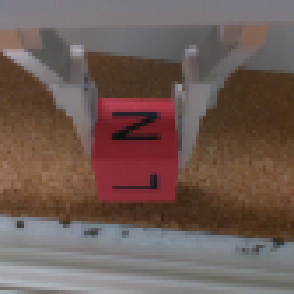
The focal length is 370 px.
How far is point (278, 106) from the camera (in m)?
0.343
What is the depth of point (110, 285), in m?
0.162
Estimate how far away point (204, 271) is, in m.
0.177
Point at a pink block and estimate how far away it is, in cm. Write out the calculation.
Position in the image: (138, 145)
Edge pixels: (92, 150), (176, 150)
Span in pixels = 176 − 92 = 84 px
Physical span ≈ 3.7 cm
Depth = focal length × physical span ÷ span in pixels = 370 × 3.7 ÷ 84 = 16.3 cm
